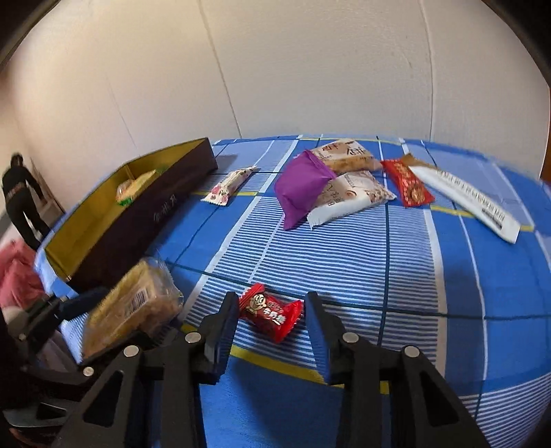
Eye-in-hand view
point (399, 168) depth estimate: 18.2 cm
which nearer point (235, 149) vs point (432, 264): point (432, 264)
further back: point (178, 219) or point (260, 360): point (178, 219)
distance camera to point (130, 341): 9.6 cm
measured depth of point (284, 320): 11.3 cm
Euclidean point (178, 219)–point (284, 320): 18.0 cm
Euclidean distance point (130, 341) to point (260, 360): 8.0 cm
